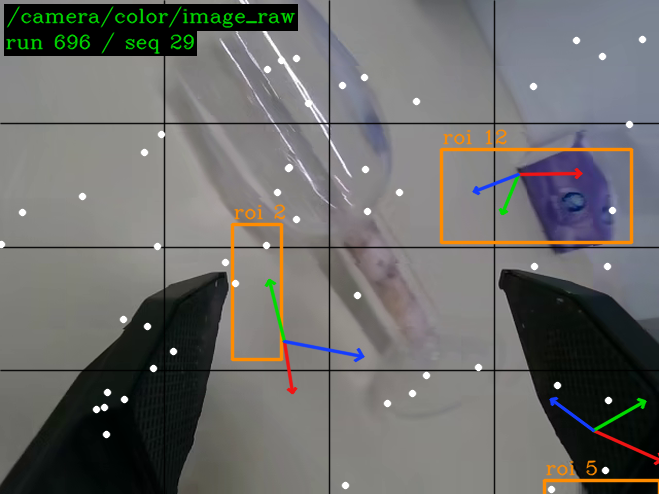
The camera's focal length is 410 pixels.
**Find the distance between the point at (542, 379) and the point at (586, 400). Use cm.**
1.4 centimeters.

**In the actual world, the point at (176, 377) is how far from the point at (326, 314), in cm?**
12.5 centimeters.

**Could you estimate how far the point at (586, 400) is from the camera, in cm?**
7.0 centimeters.

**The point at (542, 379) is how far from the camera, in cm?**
8.3 centimeters.

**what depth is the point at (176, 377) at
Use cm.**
7.1 centimeters.

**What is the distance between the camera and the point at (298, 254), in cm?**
19.0 centimeters.

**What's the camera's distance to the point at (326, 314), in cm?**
19.3 centimeters.

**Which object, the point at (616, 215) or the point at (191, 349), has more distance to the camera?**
The point at (616, 215).

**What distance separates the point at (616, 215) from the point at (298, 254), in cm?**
45.6 centimeters.

